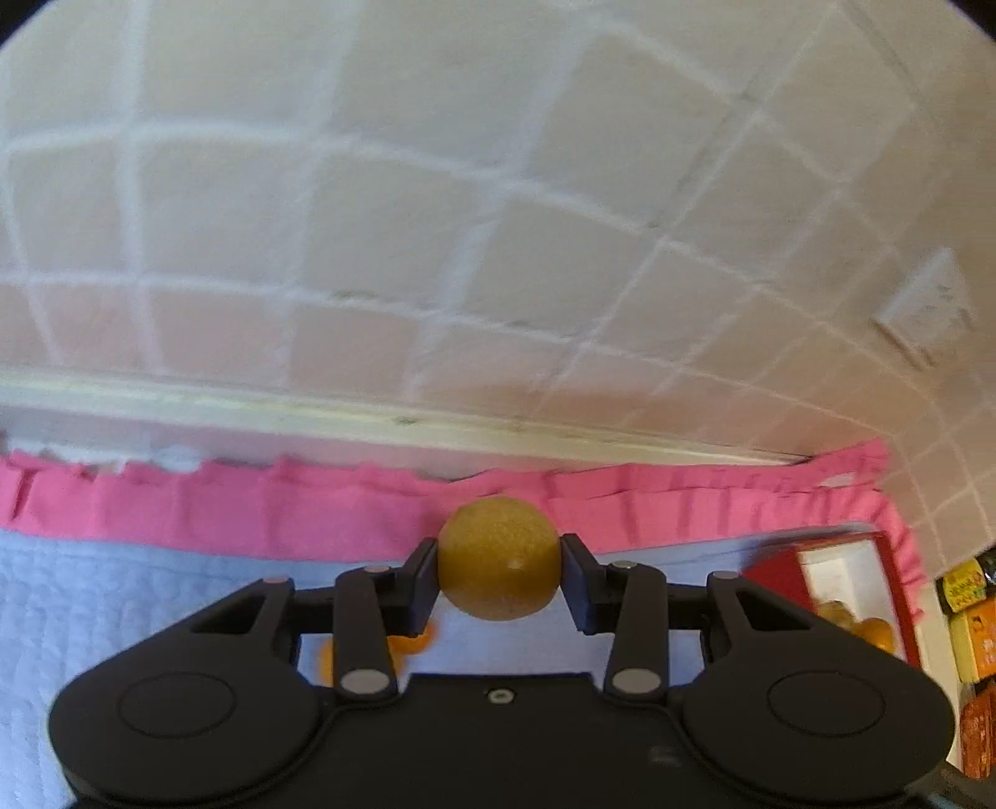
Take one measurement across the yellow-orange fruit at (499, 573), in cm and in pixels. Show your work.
True size ≈ 3.9 cm
Endpoints: (499, 495), (499, 620)
Size in the image = 620 - 495 = 125 px
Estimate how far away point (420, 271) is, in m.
0.187
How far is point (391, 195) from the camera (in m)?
0.154
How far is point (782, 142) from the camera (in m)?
0.142
